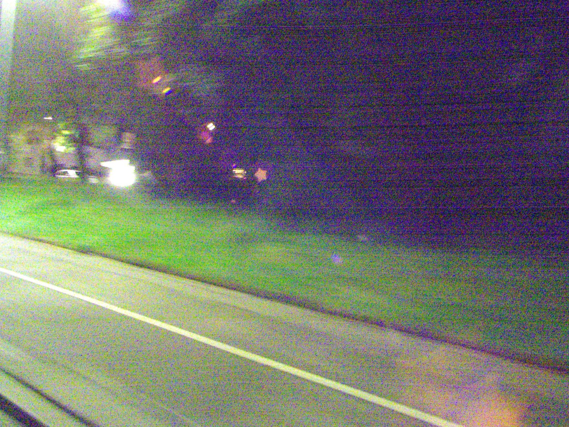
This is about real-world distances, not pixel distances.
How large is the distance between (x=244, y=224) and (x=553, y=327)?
5.84 m

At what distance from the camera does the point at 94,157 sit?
58.4 meters

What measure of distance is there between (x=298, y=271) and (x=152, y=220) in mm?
5019

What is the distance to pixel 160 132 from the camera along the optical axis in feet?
45.9

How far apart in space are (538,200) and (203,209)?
14.1 metres

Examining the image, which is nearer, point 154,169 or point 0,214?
point 0,214

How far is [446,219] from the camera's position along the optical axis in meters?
14.0

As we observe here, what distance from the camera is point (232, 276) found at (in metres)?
5.90

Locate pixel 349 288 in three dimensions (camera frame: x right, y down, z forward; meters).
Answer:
(1.02, 1.13, 5.50)

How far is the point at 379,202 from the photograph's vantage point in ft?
44.1

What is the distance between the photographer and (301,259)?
654 centimetres

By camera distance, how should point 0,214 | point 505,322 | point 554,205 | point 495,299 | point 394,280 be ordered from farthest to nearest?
point 554,205 → point 0,214 → point 394,280 → point 495,299 → point 505,322

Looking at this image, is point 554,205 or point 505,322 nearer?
point 505,322

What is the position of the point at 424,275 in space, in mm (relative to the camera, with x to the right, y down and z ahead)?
(2301, 984, 5752)

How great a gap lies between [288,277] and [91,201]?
9.23m

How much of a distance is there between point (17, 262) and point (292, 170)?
7.65 m

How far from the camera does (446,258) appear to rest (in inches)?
251

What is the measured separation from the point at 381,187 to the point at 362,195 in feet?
4.25

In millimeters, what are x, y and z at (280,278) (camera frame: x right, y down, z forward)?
(-76, 1034, 5806)

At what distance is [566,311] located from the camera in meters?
4.57

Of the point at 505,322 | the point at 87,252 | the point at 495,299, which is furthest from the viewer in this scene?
the point at 87,252

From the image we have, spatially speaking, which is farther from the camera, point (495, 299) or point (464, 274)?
point (464, 274)

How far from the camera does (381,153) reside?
9.05 m
